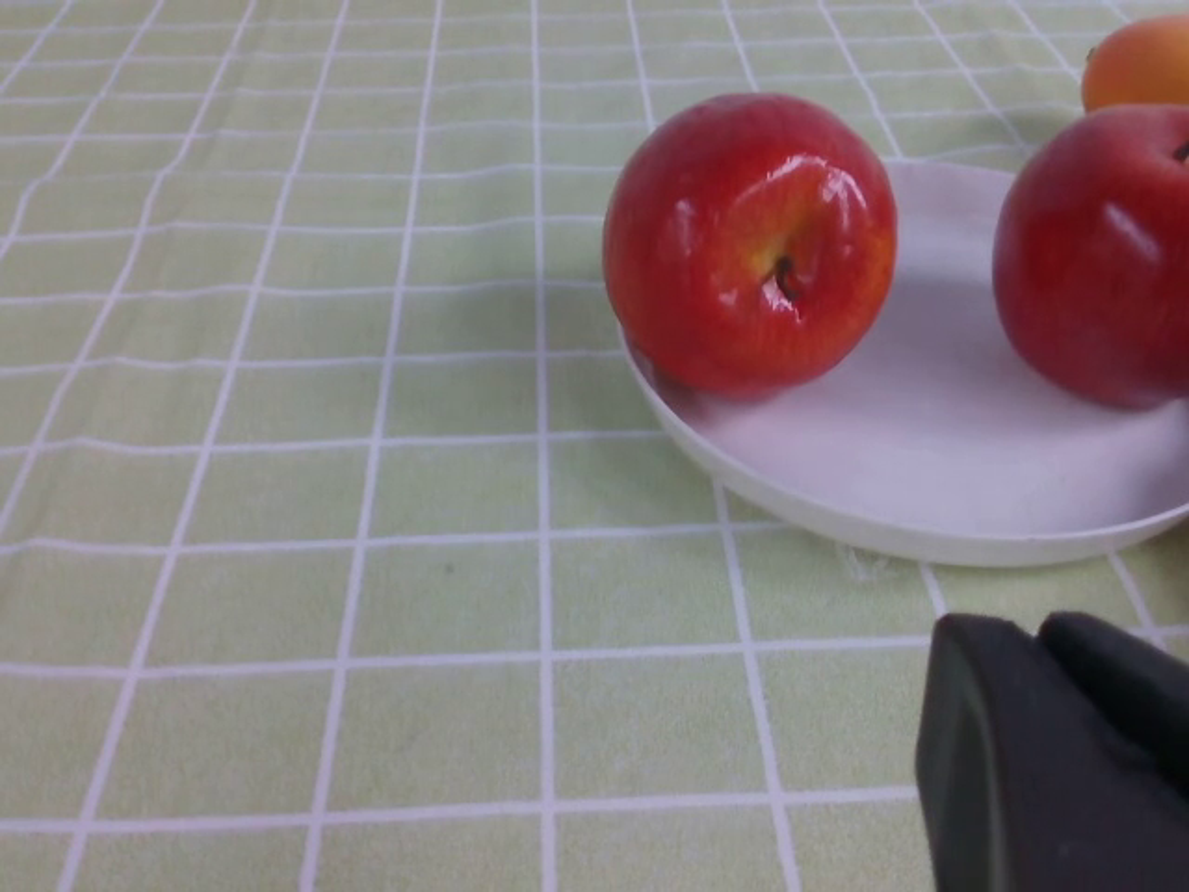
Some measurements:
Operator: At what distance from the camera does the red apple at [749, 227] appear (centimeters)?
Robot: roughly 28.0 centimeters
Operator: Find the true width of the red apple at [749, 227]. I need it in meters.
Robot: roughly 0.076 meters
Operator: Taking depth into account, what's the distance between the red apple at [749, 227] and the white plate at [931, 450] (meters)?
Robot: roughly 0.085 meters
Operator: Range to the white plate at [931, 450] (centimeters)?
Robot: roughly 31.4 centimeters
